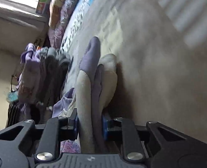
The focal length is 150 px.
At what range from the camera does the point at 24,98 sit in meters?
0.58

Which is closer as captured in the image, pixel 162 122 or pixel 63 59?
pixel 162 122

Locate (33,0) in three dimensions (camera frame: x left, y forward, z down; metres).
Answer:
(0.839, 1.548, -1.029)

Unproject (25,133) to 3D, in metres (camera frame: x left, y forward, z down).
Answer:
(0.041, 0.071, 0.027)

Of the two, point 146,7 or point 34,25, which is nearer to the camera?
point 146,7

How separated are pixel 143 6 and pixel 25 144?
8.18 inches

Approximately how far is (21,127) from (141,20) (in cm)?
18.2

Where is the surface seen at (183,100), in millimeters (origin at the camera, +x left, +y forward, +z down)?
(-60, 104, 13)

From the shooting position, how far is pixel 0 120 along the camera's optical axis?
163.2 centimetres

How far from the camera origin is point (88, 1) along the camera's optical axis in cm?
63.0

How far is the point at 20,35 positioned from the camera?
6.082 ft

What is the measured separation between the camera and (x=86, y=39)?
0.43 meters

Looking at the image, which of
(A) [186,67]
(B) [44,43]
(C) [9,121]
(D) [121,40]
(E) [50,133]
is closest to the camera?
(E) [50,133]

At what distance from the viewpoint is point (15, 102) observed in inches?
24.84

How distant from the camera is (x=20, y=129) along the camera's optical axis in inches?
3.10

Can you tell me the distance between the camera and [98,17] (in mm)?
381

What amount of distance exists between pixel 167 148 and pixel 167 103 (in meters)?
0.06

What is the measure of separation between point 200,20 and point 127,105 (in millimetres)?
115

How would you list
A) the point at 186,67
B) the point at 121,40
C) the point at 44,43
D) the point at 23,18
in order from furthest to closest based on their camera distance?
1. the point at 44,43
2. the point at 23,18
3. the point at 121,40
4. the point at 186,67

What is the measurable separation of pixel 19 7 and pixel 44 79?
152.4 centimetres

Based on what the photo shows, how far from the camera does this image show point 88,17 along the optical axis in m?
0.51

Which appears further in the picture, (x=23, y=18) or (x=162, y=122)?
(x=23, y=18)

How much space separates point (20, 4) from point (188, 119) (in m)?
2.08
